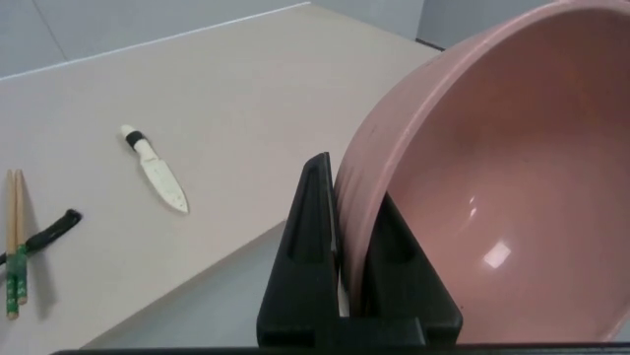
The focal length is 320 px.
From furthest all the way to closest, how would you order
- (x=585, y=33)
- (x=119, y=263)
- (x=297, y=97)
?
1. (x=297, y=97)
2. (x=119, y=263)
3. (x=585, y=33)

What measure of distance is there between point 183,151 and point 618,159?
44.2 centimetres

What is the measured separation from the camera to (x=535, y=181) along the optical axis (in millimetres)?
153

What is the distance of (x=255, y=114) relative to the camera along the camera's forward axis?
0.521 metres

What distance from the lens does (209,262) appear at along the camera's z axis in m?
0.317

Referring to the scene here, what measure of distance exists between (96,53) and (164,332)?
60.8 centimetres

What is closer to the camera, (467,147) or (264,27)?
(467,147)

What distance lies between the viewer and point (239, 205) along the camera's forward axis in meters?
0.373

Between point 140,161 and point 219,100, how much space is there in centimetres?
18.5

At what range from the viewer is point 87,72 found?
0.612 m

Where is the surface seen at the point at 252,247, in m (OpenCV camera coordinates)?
(-0.067, 0.070, 0.347)

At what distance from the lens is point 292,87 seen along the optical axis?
60.2cm

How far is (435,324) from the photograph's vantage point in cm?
6.1

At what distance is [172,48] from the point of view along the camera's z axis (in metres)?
0.695

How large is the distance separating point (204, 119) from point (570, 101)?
475 millimetres

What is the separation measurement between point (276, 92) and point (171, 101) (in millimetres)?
181

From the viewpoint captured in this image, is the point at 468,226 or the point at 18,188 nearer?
the point at 468,226

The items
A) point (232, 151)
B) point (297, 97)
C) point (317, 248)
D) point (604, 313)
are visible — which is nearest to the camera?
point (317, 248)

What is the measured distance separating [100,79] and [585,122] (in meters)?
0.714

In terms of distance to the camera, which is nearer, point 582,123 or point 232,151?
point 582,123

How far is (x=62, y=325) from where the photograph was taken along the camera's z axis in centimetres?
26.7

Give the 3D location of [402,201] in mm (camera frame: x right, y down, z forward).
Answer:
(40, 9, 148)

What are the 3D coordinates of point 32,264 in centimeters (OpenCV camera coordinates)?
(-27.4, 8.1, 30.9)
